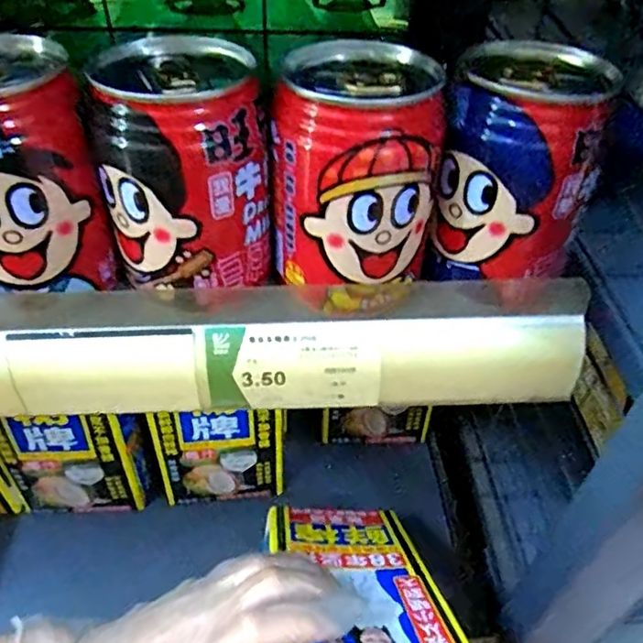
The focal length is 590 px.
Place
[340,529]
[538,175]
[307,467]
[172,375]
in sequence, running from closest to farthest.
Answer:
[538,175], [172,375], [340,529], [307,467]

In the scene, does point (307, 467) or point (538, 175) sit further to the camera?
point (307, 467)

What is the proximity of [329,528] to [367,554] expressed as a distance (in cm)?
4.1

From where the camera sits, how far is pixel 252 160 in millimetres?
213

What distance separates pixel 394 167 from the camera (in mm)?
203

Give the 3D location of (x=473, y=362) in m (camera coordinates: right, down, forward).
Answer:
(0.062, 0.017, 0.243)

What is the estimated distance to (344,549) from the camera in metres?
0.371

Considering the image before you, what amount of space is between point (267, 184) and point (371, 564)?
0.787ft

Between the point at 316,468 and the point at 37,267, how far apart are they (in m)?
0.343

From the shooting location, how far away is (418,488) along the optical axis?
51.2 cm

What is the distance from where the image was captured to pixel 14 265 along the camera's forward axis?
221 mm

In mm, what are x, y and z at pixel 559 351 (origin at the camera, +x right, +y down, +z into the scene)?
(98, 12, 243)

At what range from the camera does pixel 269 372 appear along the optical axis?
23.7cm

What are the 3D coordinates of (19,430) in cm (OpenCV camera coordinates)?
(-20.2, 7.3, 39.7)

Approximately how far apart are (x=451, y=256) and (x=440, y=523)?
1.055 ft

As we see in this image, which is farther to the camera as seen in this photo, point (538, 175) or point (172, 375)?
point (172, 375)

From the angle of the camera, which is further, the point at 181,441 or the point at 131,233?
the point at 181,441

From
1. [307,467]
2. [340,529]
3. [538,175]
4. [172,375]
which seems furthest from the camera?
[307,467]

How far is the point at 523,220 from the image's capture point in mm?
223

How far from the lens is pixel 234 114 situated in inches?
7.84

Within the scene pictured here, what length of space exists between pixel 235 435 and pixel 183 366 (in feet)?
0.664

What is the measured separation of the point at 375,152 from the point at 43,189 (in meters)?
0.115

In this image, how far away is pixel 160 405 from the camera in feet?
0.804
